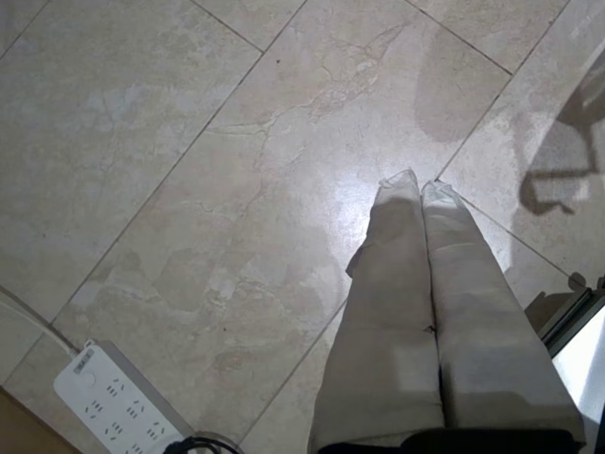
Q: So how far away from us is the spot at (153, 418) in this picture? No need to be exact. Say it as you would aloud.
A: seventy-five centimetres
Q: I'm trying to tell which is farther from the camera, the spot at (503, 42) or the spot at (589, 373).
A: the spot at (503, 42)
Q: Find the distance between the spot at (517, 18) and the camera. No need to be exact. Say it as you would aloud.
A: seventy-two centimetres
